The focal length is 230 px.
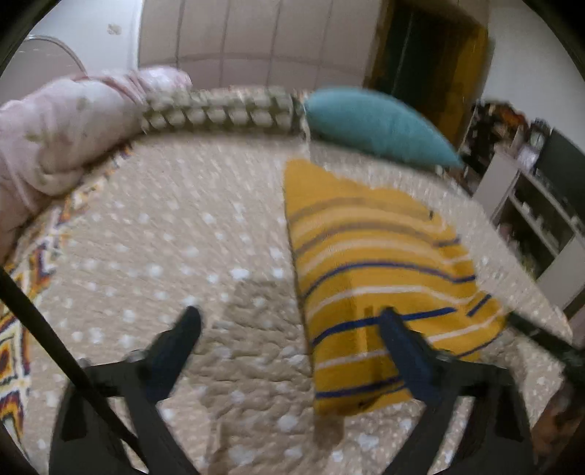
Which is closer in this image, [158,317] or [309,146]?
[158,317]

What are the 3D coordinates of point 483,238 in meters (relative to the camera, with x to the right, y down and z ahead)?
(0.410, -0.013, 0.349)

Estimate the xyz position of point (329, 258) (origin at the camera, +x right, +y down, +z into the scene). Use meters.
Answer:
(0.031, 0.012, 0.182)

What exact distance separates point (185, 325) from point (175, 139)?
1.763 ft

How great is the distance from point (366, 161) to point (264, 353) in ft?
1.466

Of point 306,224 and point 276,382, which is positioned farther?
point 306,224

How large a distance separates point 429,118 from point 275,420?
10.809 feet

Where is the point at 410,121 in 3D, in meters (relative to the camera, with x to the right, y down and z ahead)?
(0.301, -0.309, 0.446)

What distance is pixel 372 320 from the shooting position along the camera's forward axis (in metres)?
0.144

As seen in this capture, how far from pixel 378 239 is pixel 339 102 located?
39.5 cm

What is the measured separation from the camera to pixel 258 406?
5.45 inches

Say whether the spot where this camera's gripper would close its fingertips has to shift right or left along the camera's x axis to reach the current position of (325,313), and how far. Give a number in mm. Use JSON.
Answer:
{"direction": "right", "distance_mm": 25}

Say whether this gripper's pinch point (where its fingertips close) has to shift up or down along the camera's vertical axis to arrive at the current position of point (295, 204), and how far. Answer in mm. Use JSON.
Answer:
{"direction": "up", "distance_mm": 80}

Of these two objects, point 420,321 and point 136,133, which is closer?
point 420,321

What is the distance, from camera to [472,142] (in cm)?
155.5

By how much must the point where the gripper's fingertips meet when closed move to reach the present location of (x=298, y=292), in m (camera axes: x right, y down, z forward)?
(0.008, 0.012, 0.090)

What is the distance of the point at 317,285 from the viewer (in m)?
0.172

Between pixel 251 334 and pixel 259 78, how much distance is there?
7.050 feet

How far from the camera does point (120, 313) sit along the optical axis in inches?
6.56

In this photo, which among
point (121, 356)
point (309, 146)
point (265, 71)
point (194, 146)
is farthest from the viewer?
point (265, 71)

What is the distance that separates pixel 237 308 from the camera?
19.8 centimetres

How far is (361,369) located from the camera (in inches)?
4.91

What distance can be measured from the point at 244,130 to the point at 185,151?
0.485 feet

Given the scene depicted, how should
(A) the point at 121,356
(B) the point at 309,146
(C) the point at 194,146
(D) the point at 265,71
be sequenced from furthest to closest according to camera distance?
1. (D) the point at 265,71
2. (B) the point at 309,146
3. (C) the point at 194,146
4. (A) the point at 121,356

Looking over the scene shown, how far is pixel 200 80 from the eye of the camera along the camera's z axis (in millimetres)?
1548

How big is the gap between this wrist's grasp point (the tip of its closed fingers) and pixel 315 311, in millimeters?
39

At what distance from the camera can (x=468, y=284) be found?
176 mm
